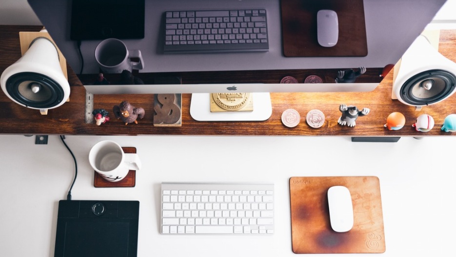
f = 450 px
Question: Okay, and how long is the speaker cone at column 34, row 90 in millimetres? Answer in JSON.
Answer: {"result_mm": 128}

Question: Held next to each other, which is bigger, the white apple keyboard at column 217, row 208 or the monitor stand? Answer in JSON.
Answer: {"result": "white apple keyboard"}

